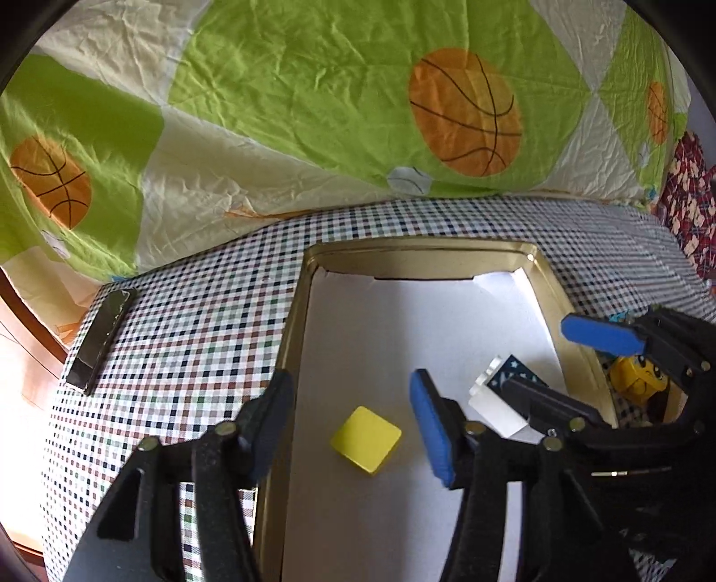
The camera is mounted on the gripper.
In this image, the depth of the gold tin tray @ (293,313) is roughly 173 mm.
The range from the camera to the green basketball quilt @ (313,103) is 204 mm.
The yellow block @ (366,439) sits 130 mm from the camera.
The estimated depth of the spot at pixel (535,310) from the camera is 191 mm.
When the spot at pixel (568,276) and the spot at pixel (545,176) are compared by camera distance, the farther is the spot at pixel (545,176).
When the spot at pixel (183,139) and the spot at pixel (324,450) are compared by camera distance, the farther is the spot at pixel (183,139).
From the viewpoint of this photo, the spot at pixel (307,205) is 317 mm away.
